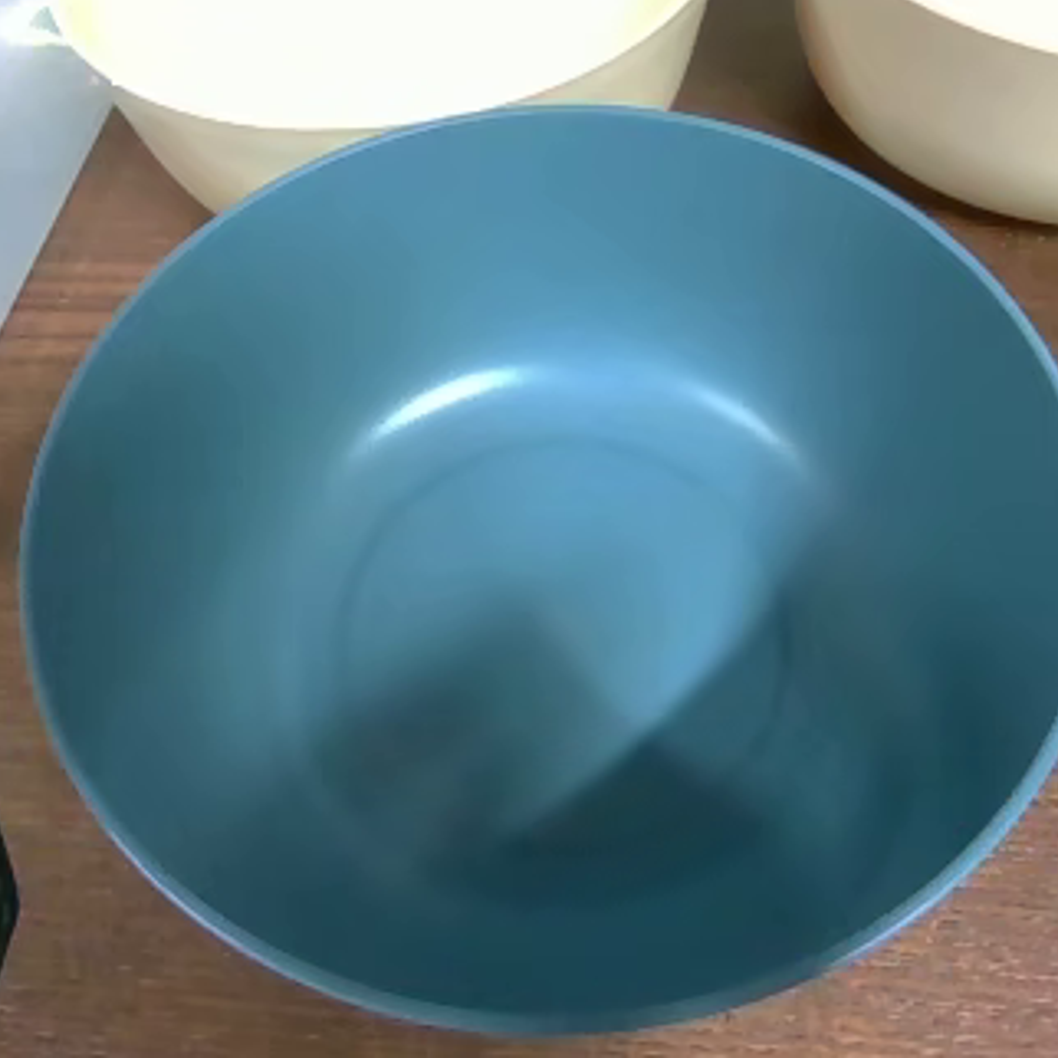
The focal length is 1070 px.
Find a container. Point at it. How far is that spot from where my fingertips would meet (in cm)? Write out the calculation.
Where the fingertips would meet: at (520, 854), depth ~ 9.5 cm
Container: at (303, 11), depth ~ 33.5 cm
Ahead = object depth - fingertip depth = 33.5 - 9.5 = 24.0 cm
Right of the fingertips ~ -6.9 cm
Down from the fingertips ~ -17.7 cm
Straight-line distance = sqrt(ahead**2 + right**2 + down**2) = sqrt(24.0**2 + (-6.9)**2 + (-17.7)**2) = 30.6 cm
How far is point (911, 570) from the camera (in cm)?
20.5
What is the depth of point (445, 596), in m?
0.228
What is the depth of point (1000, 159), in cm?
25.0
